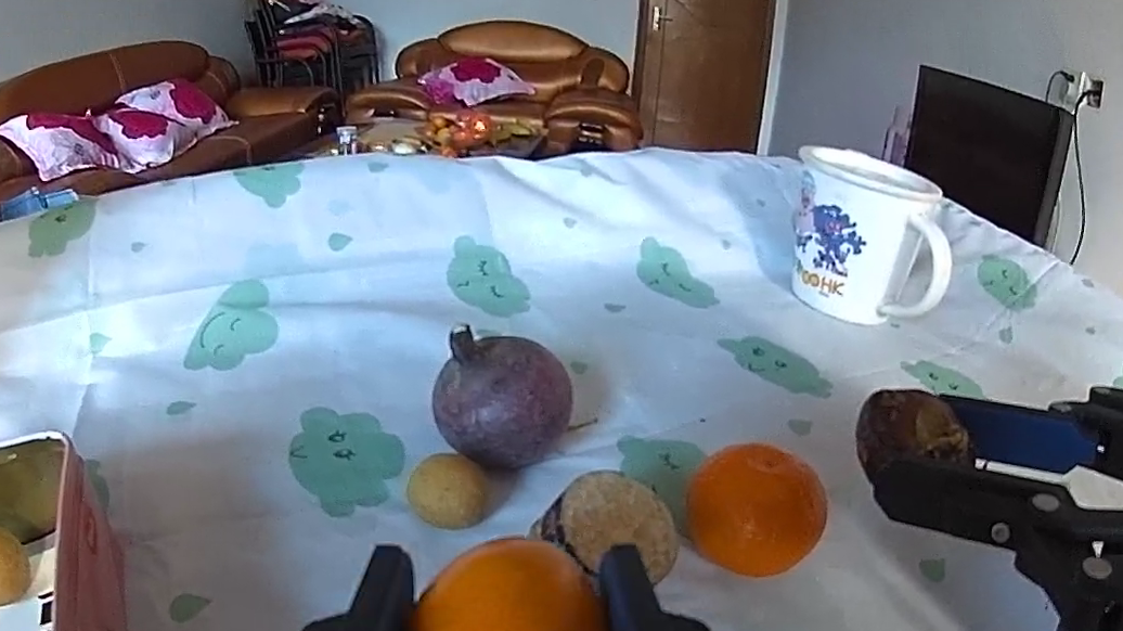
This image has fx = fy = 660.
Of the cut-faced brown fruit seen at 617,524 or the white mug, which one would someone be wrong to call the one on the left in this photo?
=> The white mug.
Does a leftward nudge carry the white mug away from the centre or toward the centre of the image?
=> Toward the centre.
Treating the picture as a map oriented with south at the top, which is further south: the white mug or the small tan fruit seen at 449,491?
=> The white mug.
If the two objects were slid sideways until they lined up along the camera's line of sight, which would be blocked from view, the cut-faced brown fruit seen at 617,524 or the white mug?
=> The white mug.
